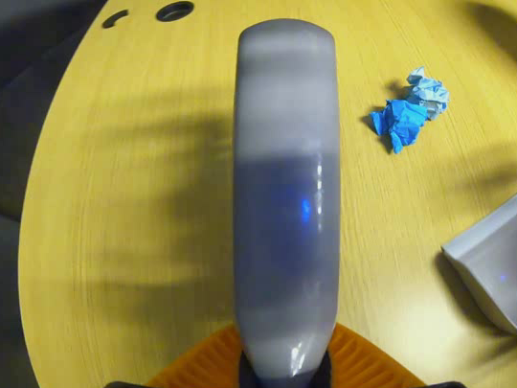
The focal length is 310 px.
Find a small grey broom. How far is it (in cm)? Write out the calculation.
Location: (284, 195)
Edges: (234, 270), (338, 270)
Size in pixels = 338 - 234 = 104 px
True size: about 3.7 cm
Depth = focal length * true size / size in pixels = 310 * 3.7 / 104 = 11.0 cm
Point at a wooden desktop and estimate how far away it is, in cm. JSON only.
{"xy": [133, 215], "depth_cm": 22.9}
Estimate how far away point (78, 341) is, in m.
0.182
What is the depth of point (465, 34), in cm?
32.7
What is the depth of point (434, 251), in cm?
21.7
